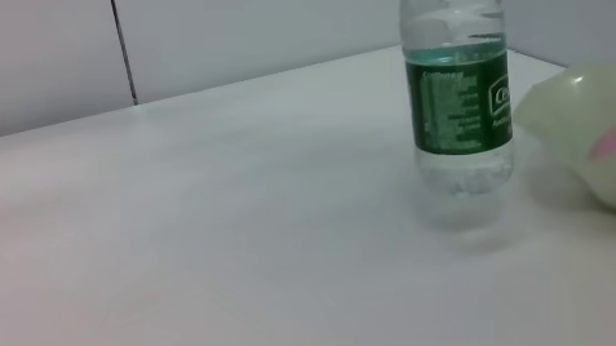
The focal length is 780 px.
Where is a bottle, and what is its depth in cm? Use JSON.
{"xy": [452, 30], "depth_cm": 44.7}
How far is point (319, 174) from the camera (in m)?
0.614
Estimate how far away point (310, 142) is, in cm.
68.6
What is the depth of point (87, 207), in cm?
60.6
